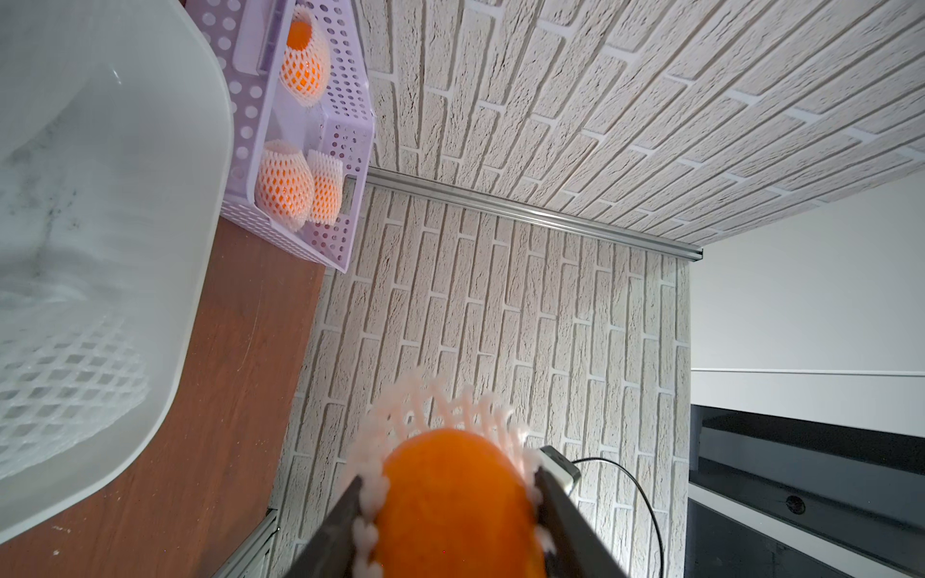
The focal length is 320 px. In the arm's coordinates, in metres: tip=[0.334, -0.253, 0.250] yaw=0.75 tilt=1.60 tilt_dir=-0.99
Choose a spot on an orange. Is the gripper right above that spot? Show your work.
Orange: pixel (454, 520)
Spot straight below the gripper: (364, 472)
Error right in the image: about 0.015 m
Error up in the image: about 0.015 m (measured in the arm's xy plane; from this camera angle, the point appears below the landing spot)
Image right, in the arm's axes = (cos(yaw), sin(yaw)) = (cos(0.75), sin(0.75)) = (0.732, 0.682)
Image up, in the arm's axes = (-sin(yaw), cos(yaw)) = (-0.682, 0.732)
Move = error right * image right + error up * image up = 0.015 * (0.732, 0.682) + 0.015 * (-0.682, 0.732) = (0.001, 0.021) m
New position = tip + move = (0.334, -0.253) + (0.001, 0.021) = (0.335, -0.232) m
Length of the move = sqrt(0.001^2 + 0.021^2) = 0.021 m
Lined up (within 0.02 m)? 0.021 >= 0.02, so no
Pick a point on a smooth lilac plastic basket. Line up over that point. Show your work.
Smooth lilac plastic basket: pixel (245, 29)
Spot straight below the gripper: (364, 472)
Error right in the image: about 0.072 m (measured in the arm's xy plane; from this camera angle, the point appears left of the landing spot)
Error up in the image: about -0.262 m (measured in the arm's xy plane; from this camera angle, the point appears above the landing spot)
Image right, in the arm's axes = (cos(yaw), sin(yaw)) = (cos(0.75), sin(0.75)) = (0.732, 0.682)
Image up, in the arm's axes = (-sin(yaw), cos(yaw)) = (-0.682, 0.732)
Move = error right * image right + error up * image up = 0.072 * (0.732, 0.682) + (-0.262) * (-0.682, 0.732) = (0.231, -0.143) m
New position = tip + move = (0.334, -0.253) + (0.231, -0.143) = (0.565, -0.396) m
Length of the move = sqrt(0.231^2 + (-0.143)^2) = 0.272 m
Lined up before the move (within 0.02 m)? 0.272 >= 0.02, so no
